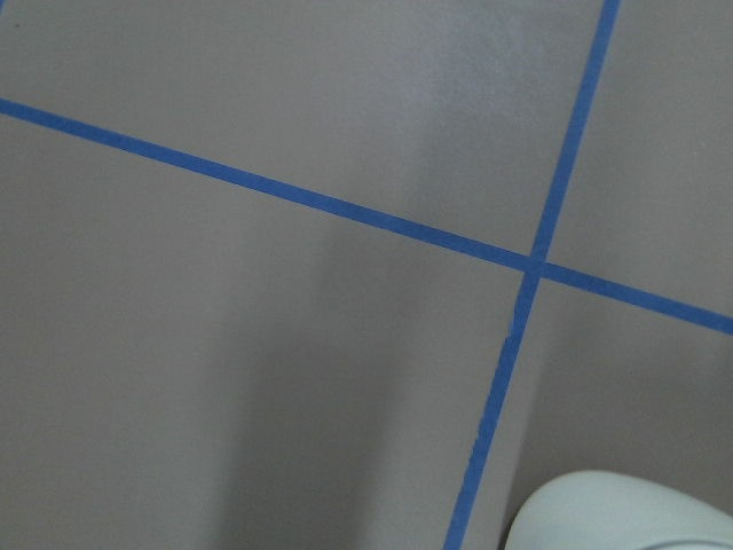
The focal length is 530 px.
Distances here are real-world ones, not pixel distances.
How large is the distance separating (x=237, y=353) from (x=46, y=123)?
0.203m

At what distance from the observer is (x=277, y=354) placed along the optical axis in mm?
333

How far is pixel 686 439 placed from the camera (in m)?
0.315

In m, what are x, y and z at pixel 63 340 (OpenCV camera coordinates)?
(-0.197, 0.044, 0.342)

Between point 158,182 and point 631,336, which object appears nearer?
point 631,336

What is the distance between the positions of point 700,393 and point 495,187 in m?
0.175

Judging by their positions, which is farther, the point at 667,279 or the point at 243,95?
the point at 243,95

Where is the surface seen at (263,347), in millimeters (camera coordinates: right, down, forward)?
(-66, 47, 334)

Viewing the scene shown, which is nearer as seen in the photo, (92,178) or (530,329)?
(530,329)

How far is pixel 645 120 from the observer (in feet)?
1.092

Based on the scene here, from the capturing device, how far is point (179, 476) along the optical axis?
0.330 metres

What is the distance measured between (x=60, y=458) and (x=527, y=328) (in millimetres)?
305

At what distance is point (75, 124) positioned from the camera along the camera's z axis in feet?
1.161

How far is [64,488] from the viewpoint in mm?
333

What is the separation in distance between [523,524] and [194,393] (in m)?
0.209

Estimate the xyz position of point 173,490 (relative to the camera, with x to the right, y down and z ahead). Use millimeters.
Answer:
(-121, 136, 330)

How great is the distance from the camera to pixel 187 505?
32.8 cm

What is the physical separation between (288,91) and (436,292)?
0.164 meters

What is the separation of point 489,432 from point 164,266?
230mm

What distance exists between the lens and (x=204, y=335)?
1.105ft

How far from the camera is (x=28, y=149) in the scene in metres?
0.354
